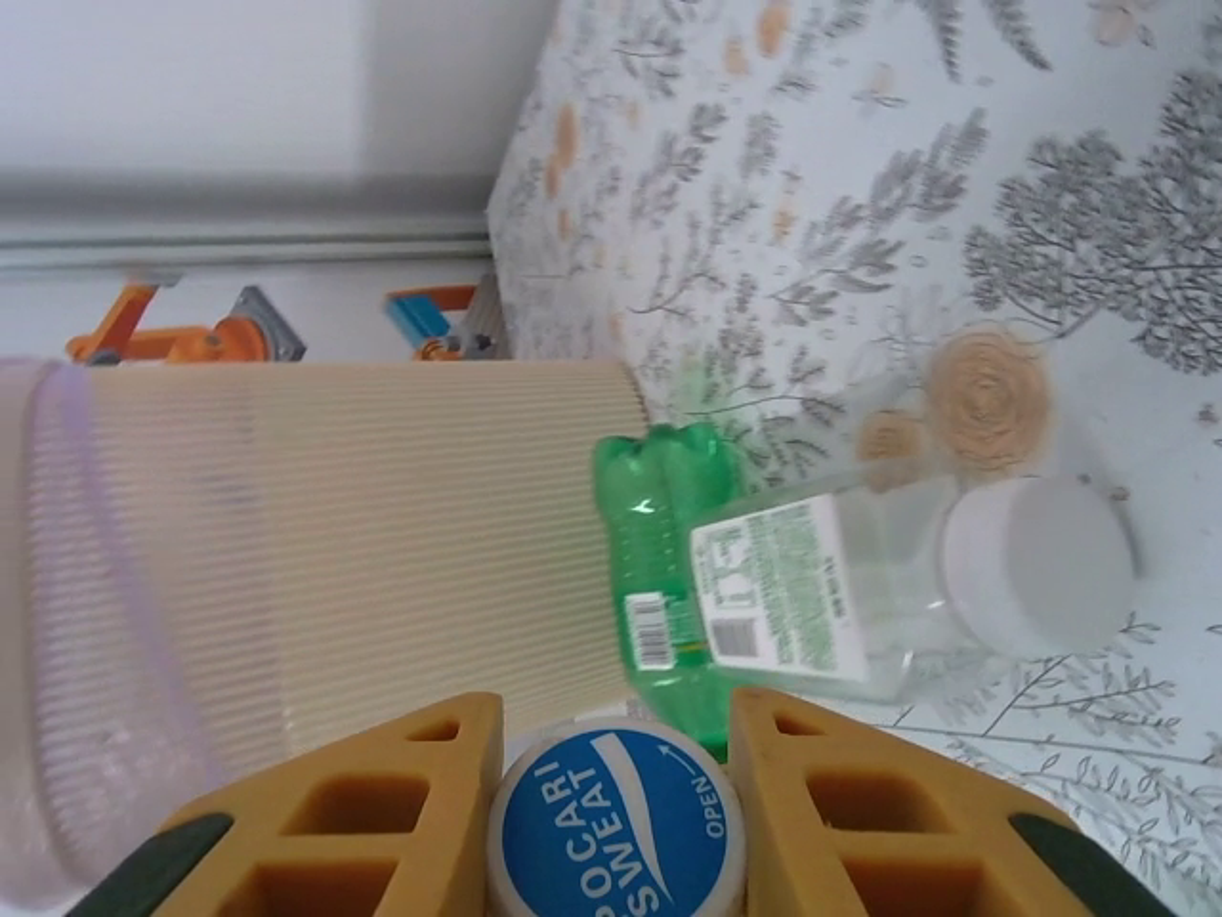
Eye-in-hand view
Query: For my lab report, what is the width of the white cap near <1037, 558> in centimetres?
Result: 4.2
Query: Say the depth of the green bottle. Measure in centimetres.
Result: 31.4
